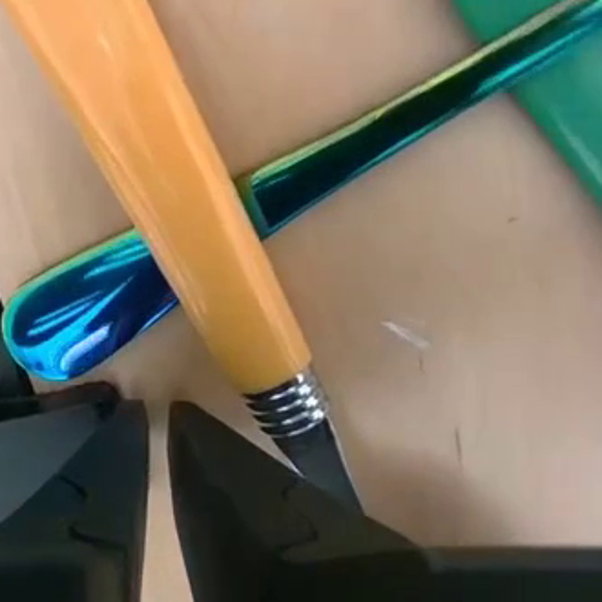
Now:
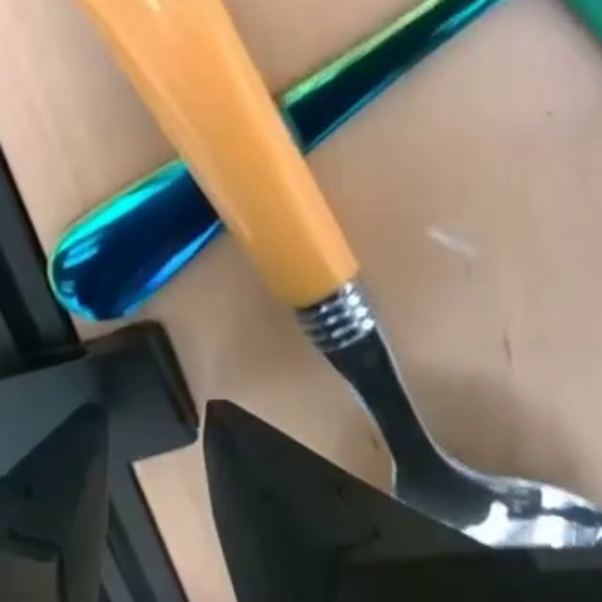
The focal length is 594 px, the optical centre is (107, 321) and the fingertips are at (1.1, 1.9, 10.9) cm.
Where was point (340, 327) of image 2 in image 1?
[291, 416]
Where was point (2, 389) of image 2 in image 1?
out of view
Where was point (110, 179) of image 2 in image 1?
[70, 240]
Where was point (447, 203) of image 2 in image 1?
[405, 298]
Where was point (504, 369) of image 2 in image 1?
[453, 460]
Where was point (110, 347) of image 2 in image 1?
[64, 405]
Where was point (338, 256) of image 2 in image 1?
[292, 345]
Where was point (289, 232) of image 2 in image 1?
[244, 316]
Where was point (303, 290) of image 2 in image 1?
[256, 376]
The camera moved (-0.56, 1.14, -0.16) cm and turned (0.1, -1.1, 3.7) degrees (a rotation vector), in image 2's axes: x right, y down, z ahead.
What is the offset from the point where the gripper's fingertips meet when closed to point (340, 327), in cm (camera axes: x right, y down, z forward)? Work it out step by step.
Same point in image 1: (291, 416)
Lens distortion: small
Corrected for the turn = (291, 416) rotated by (-0.1, 1.1, -3.7) degrees = (309, 405)
Shift in y = 405 − 327 = 78 px
Pixels from centre = 405 − 321 = 84 px
Depth = (focal length × move down − pixels from centre × move ahead) / shift = (594 × 1.14 − 84 × (-0.16)) / 78 = (677.16 − (-13.44)) / 78 = 690.6 / 78 = 8.9 cm
Right of the camera = (x − centre x) × depth / focal length = (340 − 107) × 8.9 / 594 = 3.5 cm
Down from the camera = (y − centre y) × depth / focal length = (327 − 321) × 8.9 / 594 = 0.1 cm
Offset = (right, down, depth) − fingertips = (3.5, 0.1, 8.9) − (1.1, 1.9, 10.9) = (2.4, -1.8, -2.0) cm
Would the fingertips close on that exact spot? no
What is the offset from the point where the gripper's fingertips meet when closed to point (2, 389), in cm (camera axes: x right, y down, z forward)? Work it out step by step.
Same point in image 1: out of view, so can't triangulate
Estimated depth ≈ 11.9 cm
Right of the camera = (x − centre x) × depth / focal length = (2 − 107) × 11.9 / 594 = -2.1 cm
Down from the camera = (y − centre y) × depth / focal length = (389 − 321) × 11.9 / 594 = 1.4 cm
Offset = (right, down, depth) − fingertips = (-2.1, 1.4, 11.9) − (1.1, 1.9, 10.9) = (-3.2, -0.5, 1.0) cm
Would the fingertips close on that exact spot? maybe
